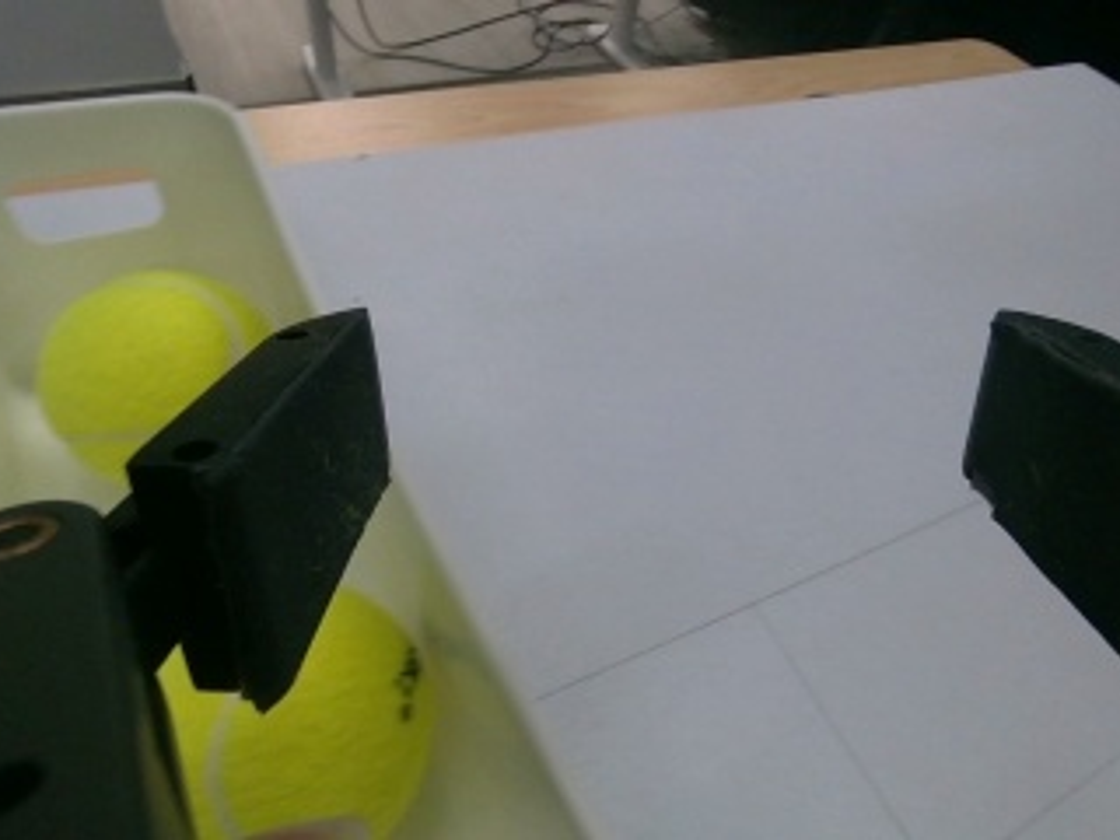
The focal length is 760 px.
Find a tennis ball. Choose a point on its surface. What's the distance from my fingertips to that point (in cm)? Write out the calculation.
Where the fingertips would meet: pixel (663, 387), depth ~ 10.8 cm
Tennis ball: pixel (159, 330), depth ~ 21.0 cm
Forward = object depth - fingertip depth = 21.0 - 10.8 = 10.2 cm
Right of the fingertips ~ -13.5 cm
Down from the fingertips ~ -2.0 cm
Straight-line distance = sqrt(forward**2 + right**2 + down**2) = sqrt(10.2**2 + (-13.5)**2 + (-2.0)**2) = 17.0 cm
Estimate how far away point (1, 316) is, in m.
0.245
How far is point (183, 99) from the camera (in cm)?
23.2
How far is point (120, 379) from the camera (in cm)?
20.7
